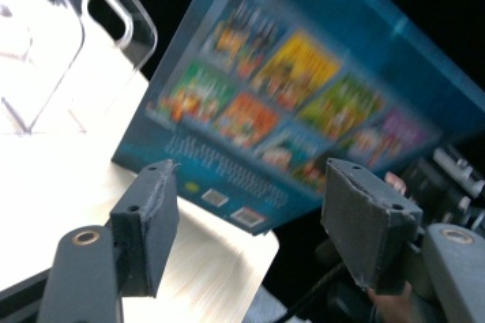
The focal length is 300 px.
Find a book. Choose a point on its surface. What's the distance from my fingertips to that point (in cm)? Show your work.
Where the fingertips would meet: pixel (254, 179), depth: about 11.4 cm
Book: pixel (300, 81), depth: about 25.4 cm
Forward = object depth - fingertip depth = 25.4 - 11.4 = 14.0 cm
Right of the fingertips: about 5.2 cm
Down from the fingertips: about -7.5 cm
Distance = sqrt(forward^2 + right^2 + down^2) = sqrt(14.0^2 + 5.2^2 + (-7.5)^2) = 16.7 cm
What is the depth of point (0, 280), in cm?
19.6
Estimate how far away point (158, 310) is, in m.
0.27
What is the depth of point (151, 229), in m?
0.07
